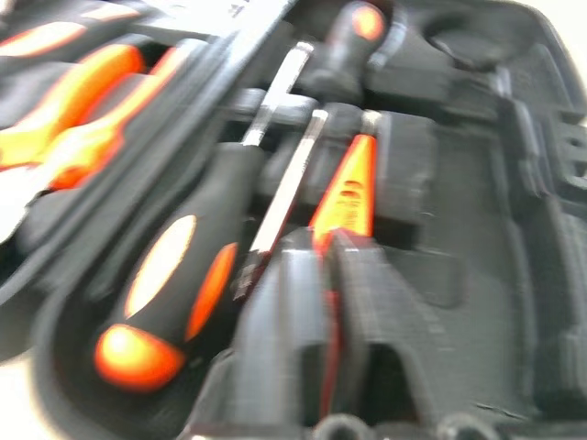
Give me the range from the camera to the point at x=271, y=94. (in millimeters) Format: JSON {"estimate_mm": 154}
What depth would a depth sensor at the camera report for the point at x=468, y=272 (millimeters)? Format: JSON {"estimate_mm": 115}
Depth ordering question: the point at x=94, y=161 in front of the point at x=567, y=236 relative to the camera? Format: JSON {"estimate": false}
